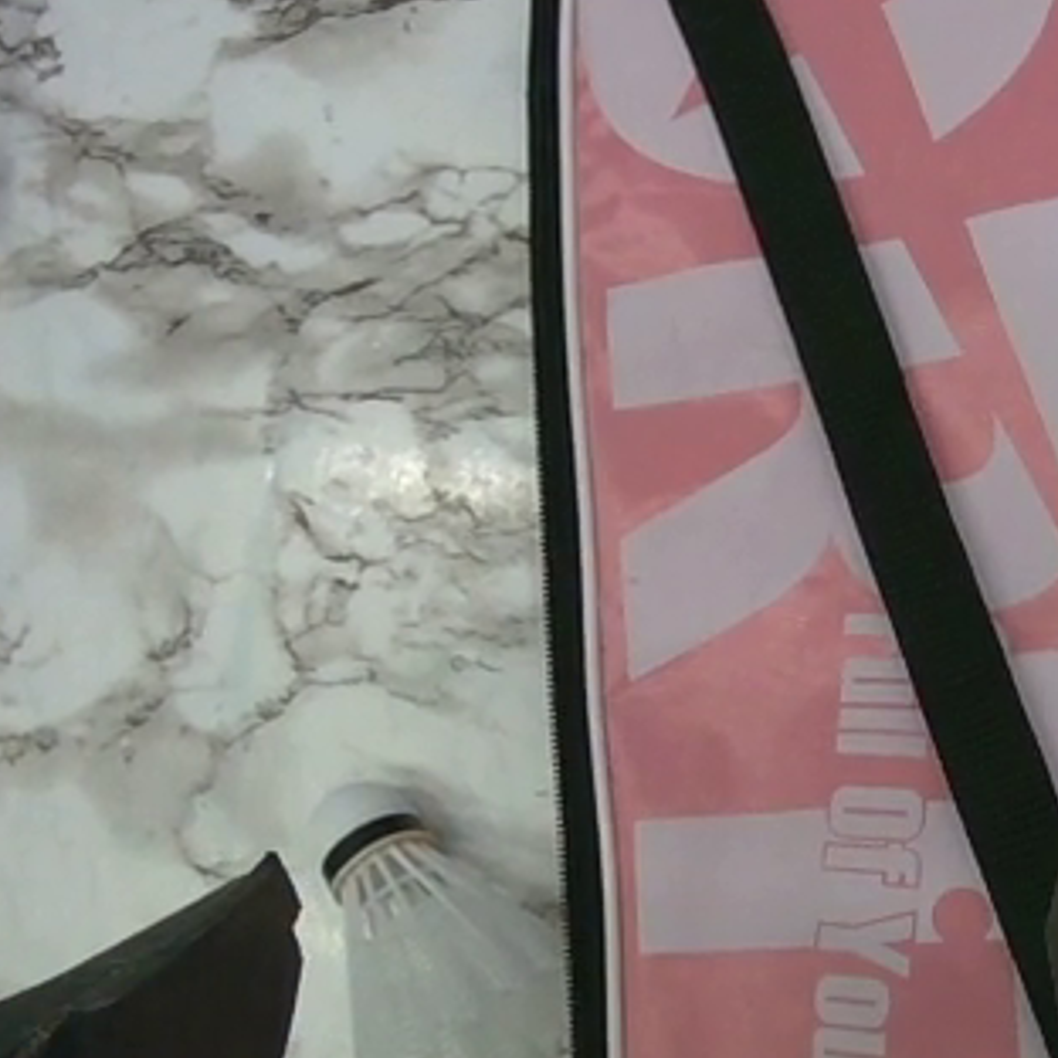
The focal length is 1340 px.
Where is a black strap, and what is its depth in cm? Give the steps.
Location: (998, 774)
Edges: (849, 500), (935, 469)
Size in pixels = √((935 - 849)² + (500 - 469)²) = 91 px
True size ≈ 1.8 cm
Depth = focal length × true size / size in pixels = 1340 × 1.8 / 91 = 26.5 cm
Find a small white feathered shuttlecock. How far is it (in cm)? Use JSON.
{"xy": [456, 971], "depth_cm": 31.9}
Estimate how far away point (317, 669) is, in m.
0.339
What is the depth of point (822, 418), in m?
0.272
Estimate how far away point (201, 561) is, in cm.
34.7
